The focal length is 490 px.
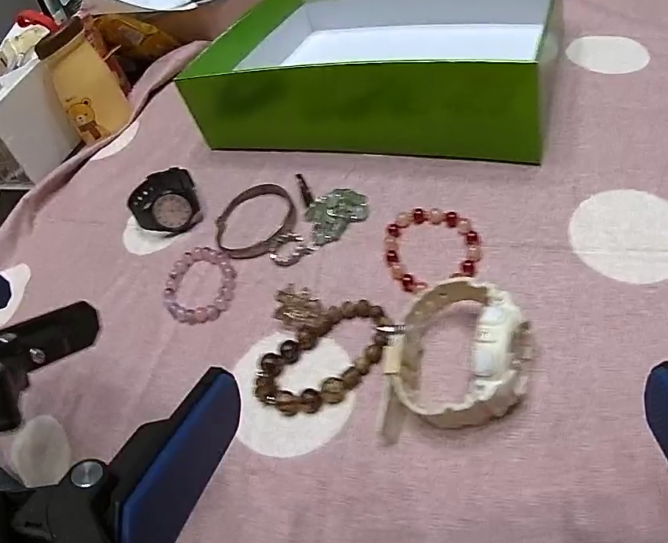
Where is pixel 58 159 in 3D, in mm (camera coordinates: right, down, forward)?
(-340, -122, 507)

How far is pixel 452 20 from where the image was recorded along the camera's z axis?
411 mm

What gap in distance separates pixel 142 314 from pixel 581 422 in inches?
10.42

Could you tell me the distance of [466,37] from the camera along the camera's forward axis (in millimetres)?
392

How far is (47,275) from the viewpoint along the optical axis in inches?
14.77

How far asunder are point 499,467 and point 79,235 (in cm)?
38.0

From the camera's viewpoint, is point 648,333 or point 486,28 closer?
point 648,333

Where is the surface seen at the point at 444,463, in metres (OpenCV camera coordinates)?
(0.043, 0.082, 0.190)

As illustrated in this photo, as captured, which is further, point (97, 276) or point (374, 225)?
point (97, 276)

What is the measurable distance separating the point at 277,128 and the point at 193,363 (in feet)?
0.58

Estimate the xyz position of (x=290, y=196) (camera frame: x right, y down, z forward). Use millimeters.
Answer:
(-30, -50, 328)

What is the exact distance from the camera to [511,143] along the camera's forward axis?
0.27 meters

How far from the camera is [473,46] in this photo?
0.38 meters

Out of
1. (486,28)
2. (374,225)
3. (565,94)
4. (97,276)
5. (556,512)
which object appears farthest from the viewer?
(486,28)

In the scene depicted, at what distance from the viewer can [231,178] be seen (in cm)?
36.5

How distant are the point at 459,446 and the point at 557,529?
55mm

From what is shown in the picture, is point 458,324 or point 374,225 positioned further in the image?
point 374,225

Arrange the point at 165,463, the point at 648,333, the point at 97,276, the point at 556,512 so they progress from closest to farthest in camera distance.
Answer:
the point at 165,463 < the point at 556,512 < the point at 648,333 < the point at 97,276

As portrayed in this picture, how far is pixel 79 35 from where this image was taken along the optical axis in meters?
0.42

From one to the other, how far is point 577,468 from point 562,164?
18.4 centimetres

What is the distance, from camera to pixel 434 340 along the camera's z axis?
228 mm

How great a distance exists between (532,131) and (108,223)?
0.34 m

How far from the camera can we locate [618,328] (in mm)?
196
